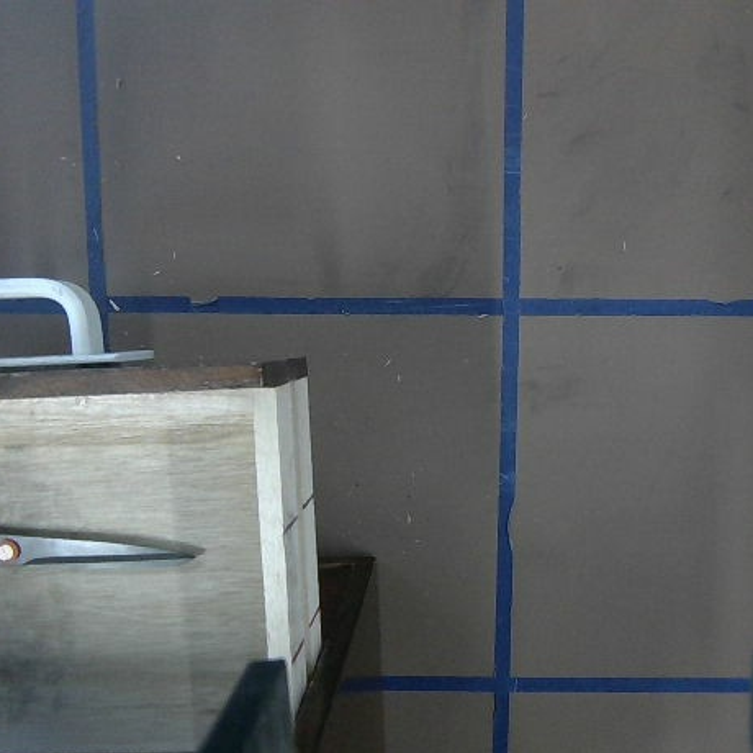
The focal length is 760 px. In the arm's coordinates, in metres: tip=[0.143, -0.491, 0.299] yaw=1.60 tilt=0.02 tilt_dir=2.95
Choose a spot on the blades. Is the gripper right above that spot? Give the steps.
Blades: at (79, 554)
Going straight down, the gripper lands at: (480, 450)
Offset right in the image ~ -0.184 m
Offset up in the image ~ -0.024 m
Image right, in the arm's axes = (cos(yaw), sin(yaw)) = (cos(1.60), sin(1.60)) = (-0.029, 1.000)
Image up, in the arm's axes = (-sin(yaw), cos(yaw)) = (-1.000, -0.029)
Move = offset right * image right + offset up * image up = -0.184 * (-0.029, 1.000) + (-0.024) * (-1.000, -0.029) = (0.029, -0.183) m
Goal = tip + move = (0.143, -0.491) + (0.029, -0.183) = (0.172, -0.674) m
Length of the move = sqrt(0.029**2 + (-0.183)**2) = 0.185 m
Lined up (within 0.02 m)? 0.185 >= 0.02, so no
